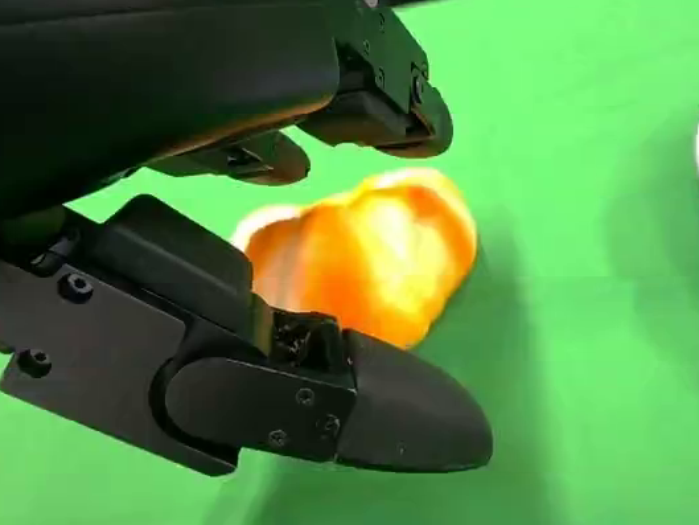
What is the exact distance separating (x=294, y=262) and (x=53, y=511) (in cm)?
13.5

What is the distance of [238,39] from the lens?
0.07m

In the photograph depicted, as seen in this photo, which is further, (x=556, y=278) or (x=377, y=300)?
(x=556, y=278)

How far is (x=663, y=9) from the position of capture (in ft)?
1.03

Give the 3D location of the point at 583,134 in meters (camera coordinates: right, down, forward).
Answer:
(0.117, -0.064, 0.257)

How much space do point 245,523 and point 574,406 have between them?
0.11m

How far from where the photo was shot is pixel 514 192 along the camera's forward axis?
0.796 ft

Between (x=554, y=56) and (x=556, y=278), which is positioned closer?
(x=556, y=278)

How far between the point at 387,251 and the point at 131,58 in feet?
0.41

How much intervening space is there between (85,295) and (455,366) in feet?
0.45

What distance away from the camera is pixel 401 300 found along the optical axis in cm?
17.2

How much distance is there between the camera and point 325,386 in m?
0.09

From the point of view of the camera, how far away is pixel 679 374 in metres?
0.16

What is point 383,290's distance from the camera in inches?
6.71

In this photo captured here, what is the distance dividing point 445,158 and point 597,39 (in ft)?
0.45

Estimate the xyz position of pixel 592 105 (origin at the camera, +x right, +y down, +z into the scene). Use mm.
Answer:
(129, -84, 271)

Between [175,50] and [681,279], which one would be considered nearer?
[175,50]

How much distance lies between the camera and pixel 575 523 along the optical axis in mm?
142

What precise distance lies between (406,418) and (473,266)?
0.13 metres

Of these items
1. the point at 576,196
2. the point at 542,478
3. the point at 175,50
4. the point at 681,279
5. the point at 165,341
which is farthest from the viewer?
the point at 576,196

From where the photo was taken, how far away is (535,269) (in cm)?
20.7

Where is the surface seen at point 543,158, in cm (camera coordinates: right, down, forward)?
(9.5, -5.2, 25.3)

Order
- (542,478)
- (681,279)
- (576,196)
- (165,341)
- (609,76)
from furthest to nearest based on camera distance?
(609,76) > (576,196) > (681,279) > (542,478) > (165,341)
